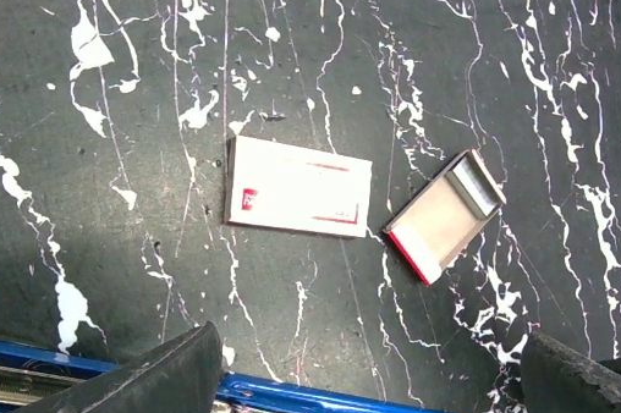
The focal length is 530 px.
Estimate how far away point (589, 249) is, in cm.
35.8
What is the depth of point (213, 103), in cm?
23.9
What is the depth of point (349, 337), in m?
0.276
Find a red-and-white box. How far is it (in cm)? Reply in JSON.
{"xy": [298, 187], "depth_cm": 24.9}
